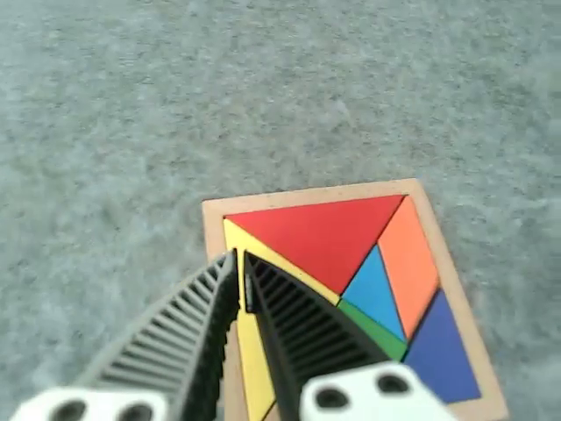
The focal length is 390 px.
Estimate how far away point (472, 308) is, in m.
0.20
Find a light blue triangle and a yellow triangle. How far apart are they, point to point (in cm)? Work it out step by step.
Light blue triangle: pixel (369, 291), depth ≈ 18.8 cm
Yellow triangle: pixel (258, 385), depth ≈ 16.6 cm
Gap across the image ≈ 6.2 cm
Depth gap = 18.8 − 16.6 = 2.2 cm
Distance = √(gap across the image² + depth gap²) = √(6.2² + 2.2²) = 6.6 cm
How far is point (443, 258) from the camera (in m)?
0.20
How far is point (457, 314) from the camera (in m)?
0.19
